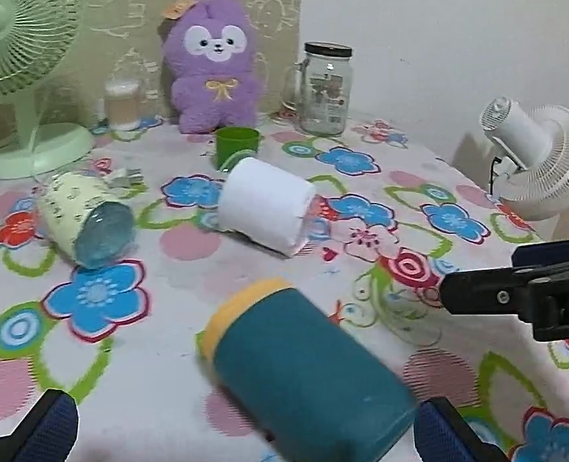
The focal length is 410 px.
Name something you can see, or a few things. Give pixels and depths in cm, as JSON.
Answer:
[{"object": "flowered tablecloth", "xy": [141, 411], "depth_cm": 20.3}, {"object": "white cup", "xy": [269, 206], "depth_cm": 31.6}, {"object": "small green cup", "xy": [238, 147], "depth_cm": 45.2}, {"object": "pale patterned cup", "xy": [84, 223], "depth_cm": 26.9}]

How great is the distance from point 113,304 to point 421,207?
0.34 metres

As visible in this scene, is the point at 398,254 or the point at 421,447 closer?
the point at 421,447

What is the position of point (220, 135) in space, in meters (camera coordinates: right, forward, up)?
(-0.075, 0.475, 0.116)

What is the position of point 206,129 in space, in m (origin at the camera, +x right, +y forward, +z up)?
(-0.113, 0.586, 0.153)

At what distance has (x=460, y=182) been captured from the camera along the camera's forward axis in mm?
538

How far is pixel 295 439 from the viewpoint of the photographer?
169mm

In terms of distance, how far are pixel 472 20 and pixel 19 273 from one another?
953 millimetres

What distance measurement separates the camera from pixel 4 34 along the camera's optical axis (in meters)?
0.32

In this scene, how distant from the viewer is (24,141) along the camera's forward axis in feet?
1.54

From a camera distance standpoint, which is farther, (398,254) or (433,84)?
(433,84)

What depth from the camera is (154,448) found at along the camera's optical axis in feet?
0.60

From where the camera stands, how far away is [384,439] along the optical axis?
15.6 centimetres

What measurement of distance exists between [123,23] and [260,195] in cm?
44.3

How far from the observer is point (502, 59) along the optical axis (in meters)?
0.84

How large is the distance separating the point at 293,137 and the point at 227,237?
29.4cm

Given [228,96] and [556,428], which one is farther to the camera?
[228,96]

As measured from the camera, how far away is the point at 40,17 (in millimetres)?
341
